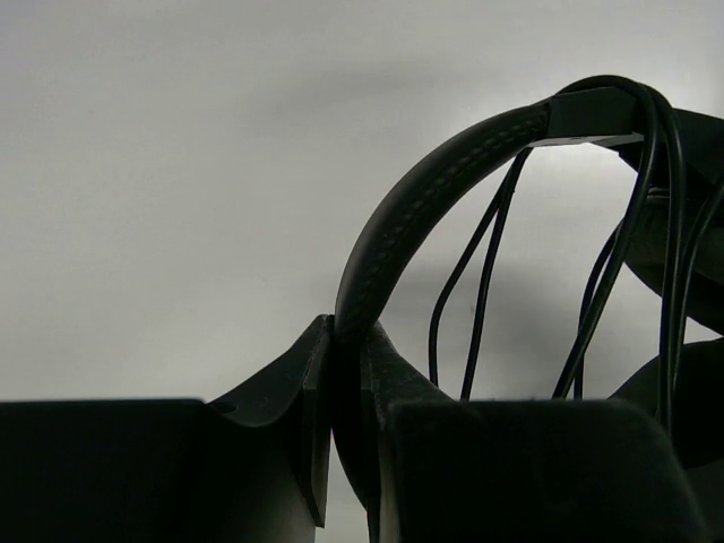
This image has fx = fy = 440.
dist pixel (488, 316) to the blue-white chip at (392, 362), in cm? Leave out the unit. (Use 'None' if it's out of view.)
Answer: None
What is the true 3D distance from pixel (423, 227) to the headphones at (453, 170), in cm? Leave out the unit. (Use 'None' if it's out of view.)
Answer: 1.6
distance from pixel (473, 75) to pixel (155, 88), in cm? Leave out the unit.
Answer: 22.8
